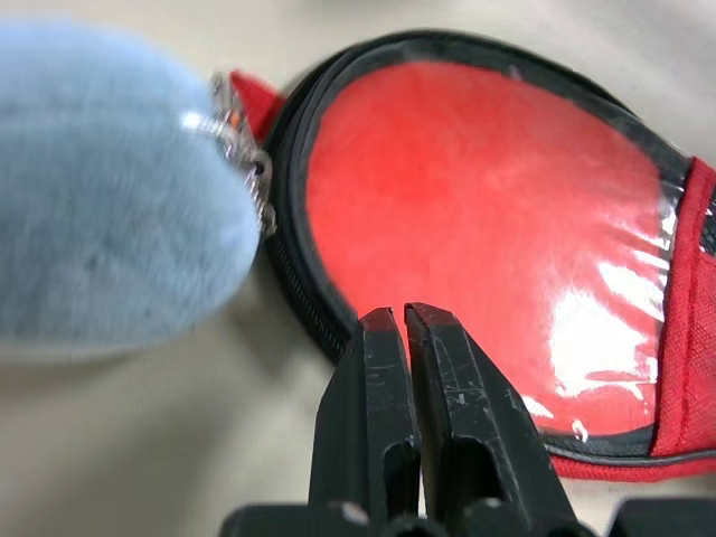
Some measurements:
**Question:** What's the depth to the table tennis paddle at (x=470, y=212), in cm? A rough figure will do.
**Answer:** 16 cm

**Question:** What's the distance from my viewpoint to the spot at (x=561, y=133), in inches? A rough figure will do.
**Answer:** 8 in

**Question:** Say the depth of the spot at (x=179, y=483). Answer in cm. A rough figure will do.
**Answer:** 10 cm

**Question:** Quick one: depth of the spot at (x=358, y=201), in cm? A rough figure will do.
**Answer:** 14 cm

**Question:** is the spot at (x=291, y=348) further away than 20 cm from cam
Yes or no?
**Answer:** no

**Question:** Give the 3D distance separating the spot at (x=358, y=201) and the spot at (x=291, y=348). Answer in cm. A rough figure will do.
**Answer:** 5 cm

